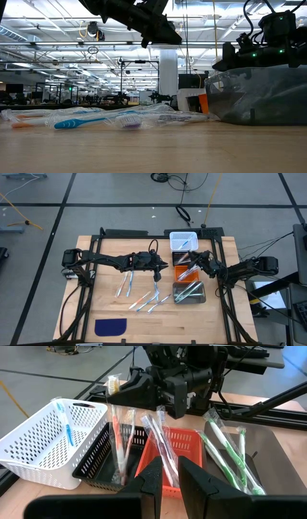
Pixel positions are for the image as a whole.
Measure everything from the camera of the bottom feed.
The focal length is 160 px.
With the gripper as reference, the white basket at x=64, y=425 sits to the left.
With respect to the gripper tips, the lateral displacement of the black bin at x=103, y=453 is 0.126 meters to the left.
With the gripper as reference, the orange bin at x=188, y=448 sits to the right.
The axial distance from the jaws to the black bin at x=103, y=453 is 0.218 meters.
